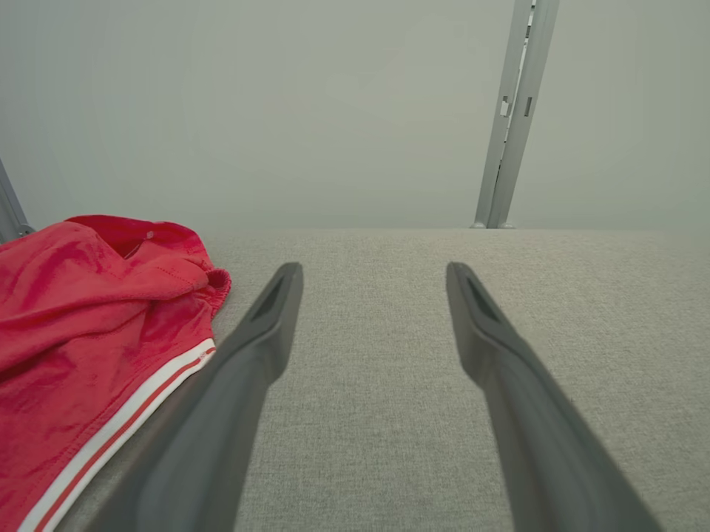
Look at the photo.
depth of the garment at 33,354 = 18.7 centimetres
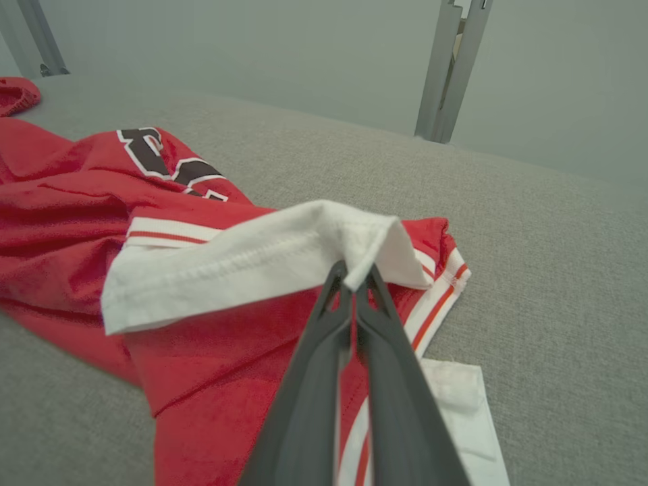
depth of the grey metal post at 449,67 = 56.7 centimetres
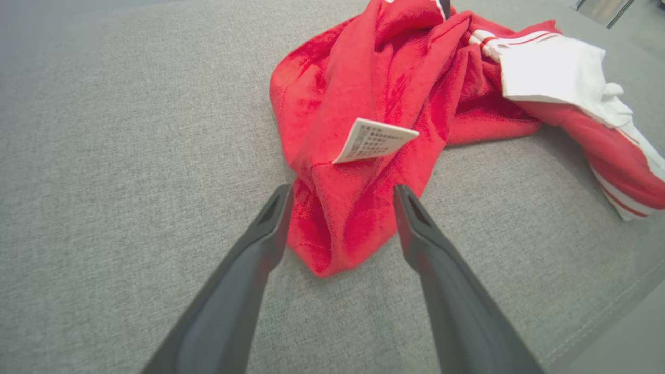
depth of the label at 373,141 = 10.4 centimetres
